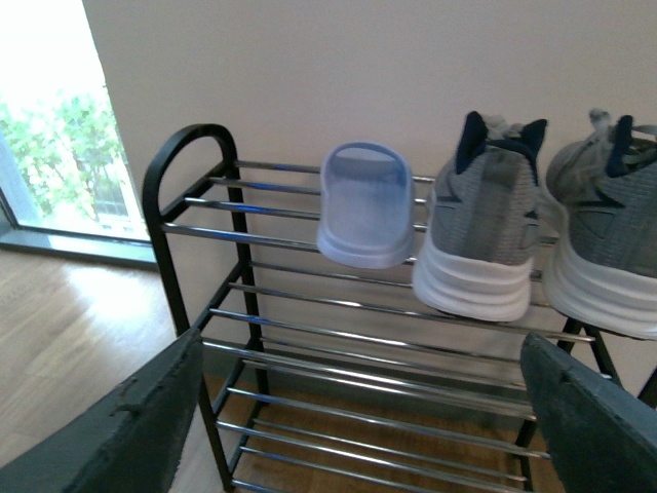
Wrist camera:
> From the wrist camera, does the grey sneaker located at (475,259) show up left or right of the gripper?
right
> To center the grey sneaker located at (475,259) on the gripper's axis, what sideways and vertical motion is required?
right by 8.3 centimetres, down by 6.2 centimetres
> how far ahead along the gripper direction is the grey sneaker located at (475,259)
about 14.2 centimetres
